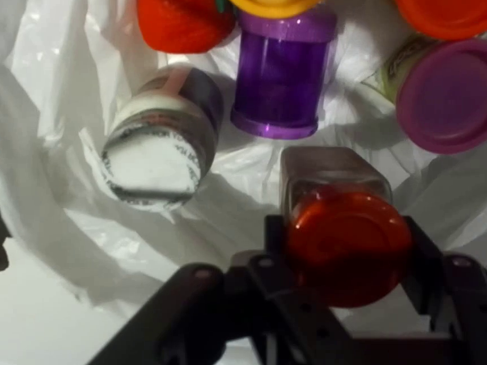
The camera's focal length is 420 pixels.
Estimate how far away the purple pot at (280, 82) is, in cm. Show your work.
True span ≈ 4.2 cm
Opposite edges: (238, 68), (326, 74)
Apparent span = √((326 − 238)² + (74 − 68)²) = 88 px
Distance from the camera = focal length × true span / apparent span = 420 × 4.2 / 88 = 20.0 cm
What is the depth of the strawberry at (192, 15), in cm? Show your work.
True span ≈ 4.2 cm
Opposite edges: (137, 15), (233, 15)
Apparent span = 233 − 137 = 96 px
Distance from the camera = focal length × true span / apparent span = 420 × 4.2 / 96 = 18.4 cm
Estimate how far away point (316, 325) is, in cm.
9.0
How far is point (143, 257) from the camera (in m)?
0.187
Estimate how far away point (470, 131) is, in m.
0.189
